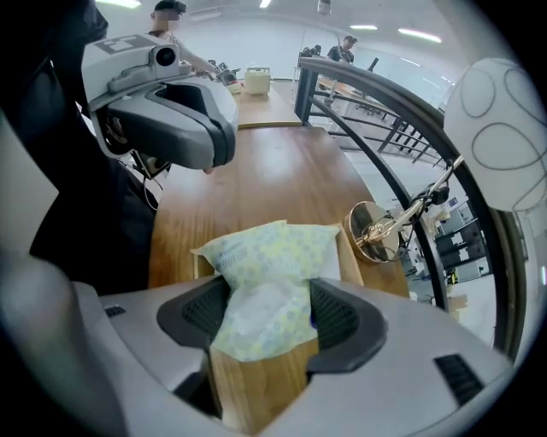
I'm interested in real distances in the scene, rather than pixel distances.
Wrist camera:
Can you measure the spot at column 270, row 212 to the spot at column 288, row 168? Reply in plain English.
Just about 15.9 centimetres.
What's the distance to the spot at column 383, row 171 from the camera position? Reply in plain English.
It's roughly 34.1 centimetres from the lens.
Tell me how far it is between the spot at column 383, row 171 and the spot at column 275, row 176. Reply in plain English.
Around 36.8 centimetres.
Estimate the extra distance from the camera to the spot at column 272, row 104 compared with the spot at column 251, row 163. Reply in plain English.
The spot at column 272, row 104 is farther by 21.4 centimetres.
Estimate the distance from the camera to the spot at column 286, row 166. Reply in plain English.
37.5 centimetres, roughly.
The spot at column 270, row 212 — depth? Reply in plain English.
Its depth is about 30.1 centimetres.
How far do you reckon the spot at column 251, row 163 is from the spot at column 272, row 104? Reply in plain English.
Just about 51.4 centimetres.
